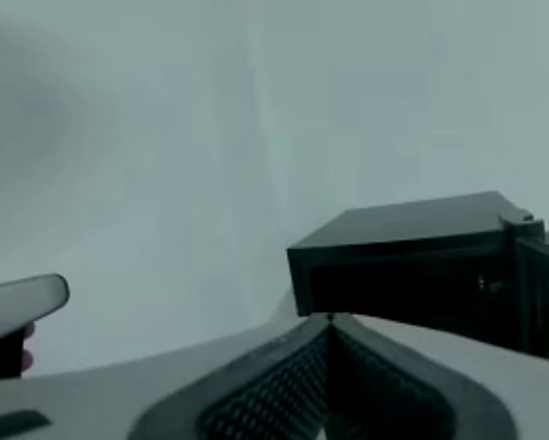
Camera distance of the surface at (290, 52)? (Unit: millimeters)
Roughly 784 mm from the viewpoint.
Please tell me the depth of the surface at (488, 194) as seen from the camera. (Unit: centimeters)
Somewhere near 61.3 cm.
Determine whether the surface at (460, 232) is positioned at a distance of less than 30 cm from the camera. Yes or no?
No.
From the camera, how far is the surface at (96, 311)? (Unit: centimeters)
About 57.8 cm from the camera.
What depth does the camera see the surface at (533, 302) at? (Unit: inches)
The depth is 12.4 in.
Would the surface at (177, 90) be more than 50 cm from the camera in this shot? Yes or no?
Yes.
